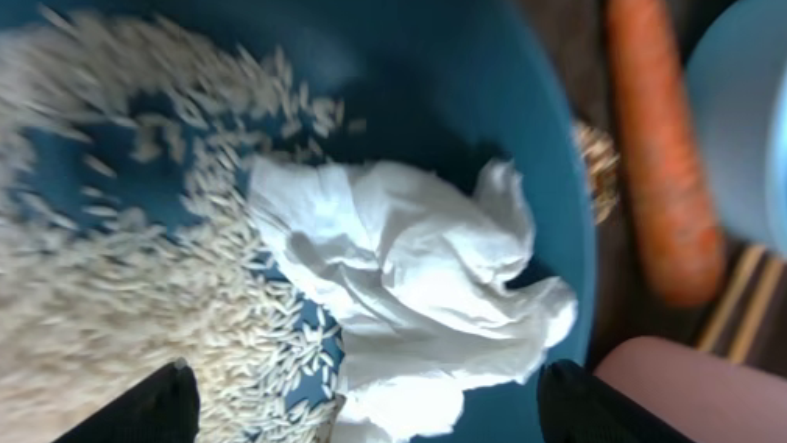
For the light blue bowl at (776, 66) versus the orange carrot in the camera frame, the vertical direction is up.
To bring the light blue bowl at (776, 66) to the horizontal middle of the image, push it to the left.
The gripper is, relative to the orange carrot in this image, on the left.
